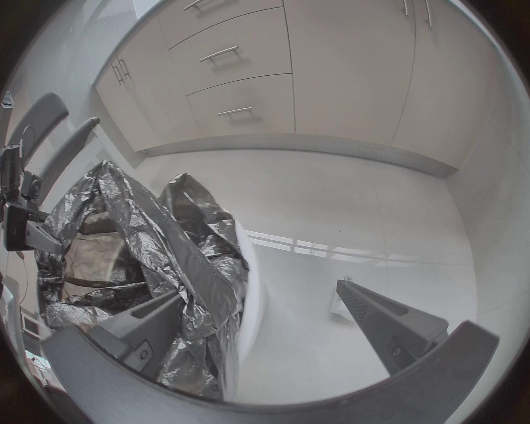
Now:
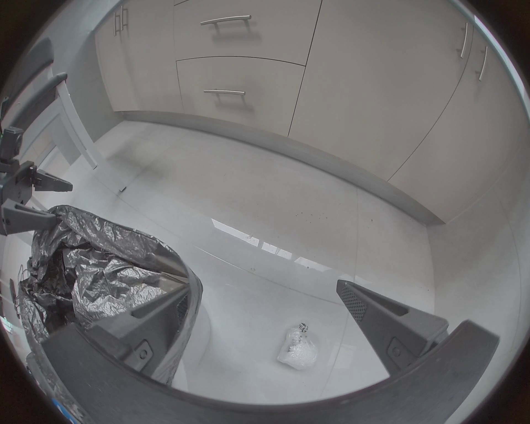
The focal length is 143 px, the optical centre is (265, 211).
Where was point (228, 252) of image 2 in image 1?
[270, 233]
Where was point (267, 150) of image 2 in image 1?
[281, 150]
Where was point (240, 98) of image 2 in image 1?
[249, 113]
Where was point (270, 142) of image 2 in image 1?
[281, 142]
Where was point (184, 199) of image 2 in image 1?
[224, 202]
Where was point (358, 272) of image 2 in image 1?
[386, 229]
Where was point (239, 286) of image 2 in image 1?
[285, 258]
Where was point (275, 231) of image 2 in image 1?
[305, 209]
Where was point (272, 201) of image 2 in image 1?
[296, 187]
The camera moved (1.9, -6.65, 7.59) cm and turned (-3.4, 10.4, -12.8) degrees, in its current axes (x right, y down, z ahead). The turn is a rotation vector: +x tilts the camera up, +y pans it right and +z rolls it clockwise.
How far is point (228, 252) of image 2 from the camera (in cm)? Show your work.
In image 1: (270, 233)
Lens distortion: small
Without the rotation = (270, 233) rotated by (3.4, -10.4, 12.8) degrees = (240, 222)
Shift in y = 222 − 252 = -30 px
Pixels from centre = 222 − 211 = 11 px
Depth = (focal length × move down − pixels from centre × move ahead) ÷ shift = (143 × (-6.65) − 11 × 7.59) ÷ (-30) = (-950.95 − 83.49) ÷ (-30) = -1034.44 ÷ (-30) = 34.5 cm
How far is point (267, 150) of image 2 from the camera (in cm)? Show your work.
In image 1: (281, 150)
Lens distortion: small
Without the rotation = (281, 150) rotated by (3.4, -10.4, 12.8) degrees = (270, 143)
Shift in y = 143 − 150 = -7 px, too small to triangulate
Depth ≈ 56.7 cm
